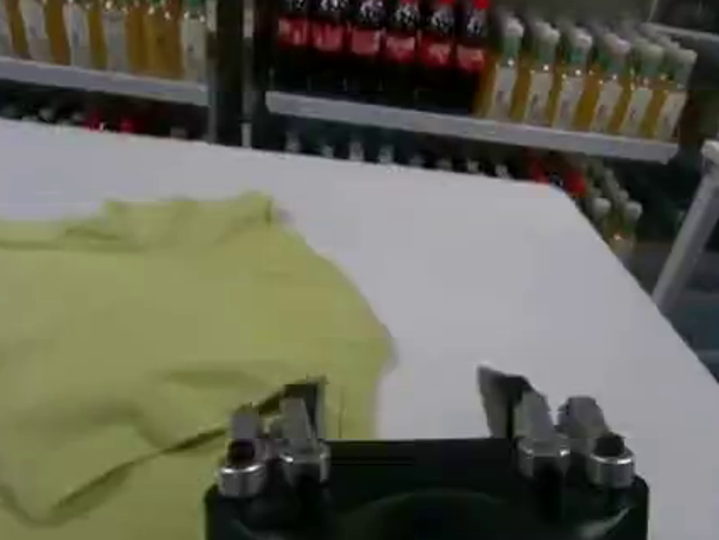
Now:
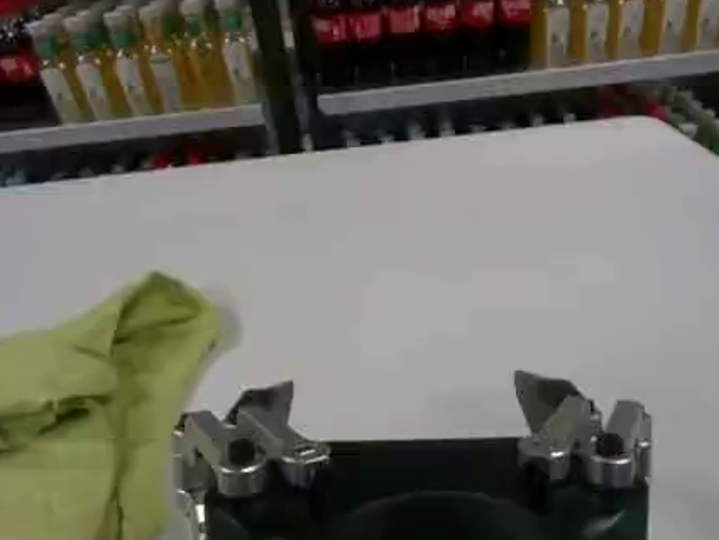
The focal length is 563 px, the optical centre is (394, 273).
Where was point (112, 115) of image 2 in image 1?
[49, 59]
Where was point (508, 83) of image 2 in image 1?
[451, 125]
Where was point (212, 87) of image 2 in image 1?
[161, 56]
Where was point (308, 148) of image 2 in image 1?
[248, 139]
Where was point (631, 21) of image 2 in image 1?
[571, 96]
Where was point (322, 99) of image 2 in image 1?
[271, 96]
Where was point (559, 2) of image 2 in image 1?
[509, 62]
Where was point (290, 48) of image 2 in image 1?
[247, 38]
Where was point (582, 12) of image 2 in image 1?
[529, 77]
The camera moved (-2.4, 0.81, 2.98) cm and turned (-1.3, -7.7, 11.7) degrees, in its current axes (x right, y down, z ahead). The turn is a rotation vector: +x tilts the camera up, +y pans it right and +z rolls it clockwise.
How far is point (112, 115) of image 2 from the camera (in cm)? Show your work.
Match in image 1: (49, 59)
Lens distortion: small
Without the rotation = (49, 59) rotated by (1.3, 7.7, -11.7) degrees = (109, 123)
Parallax in y = 123 − 115 = 8 px, too small to triangulate
Estimated depth ≈ 113.3 cm
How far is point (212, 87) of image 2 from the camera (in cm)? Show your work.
Match in image 1: (161, 56)
Lens distortion: small
Without the rotation = (161, 56) rotated by (1.3, 7.7, -11.7) degrees = (206, 95)
Parallax in y = 95 − 87 = 8 px, too small to triangulate
Estimated depth ≈ 112.2 cm
